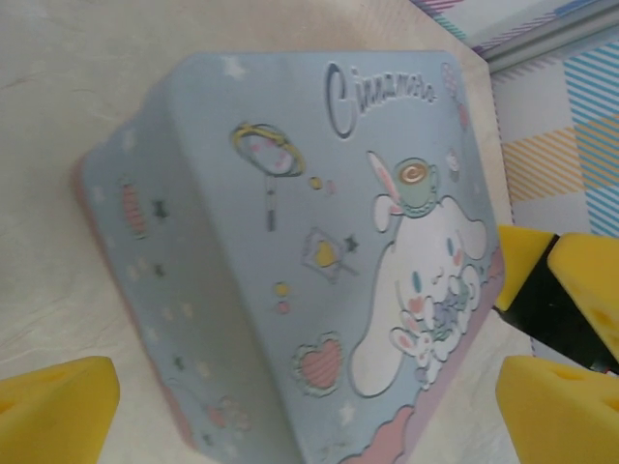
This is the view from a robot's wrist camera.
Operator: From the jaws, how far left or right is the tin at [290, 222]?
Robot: left 0.4 cm
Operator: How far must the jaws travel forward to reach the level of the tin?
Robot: 1.5 cm
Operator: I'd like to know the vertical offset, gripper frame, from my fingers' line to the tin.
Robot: up 3.5 cm
